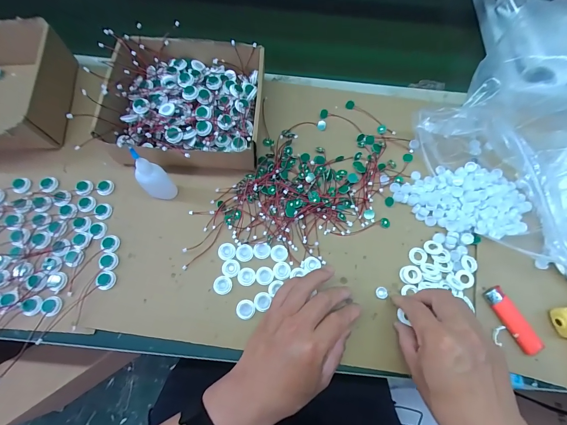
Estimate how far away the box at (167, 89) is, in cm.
42.3
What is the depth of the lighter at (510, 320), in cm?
35.8
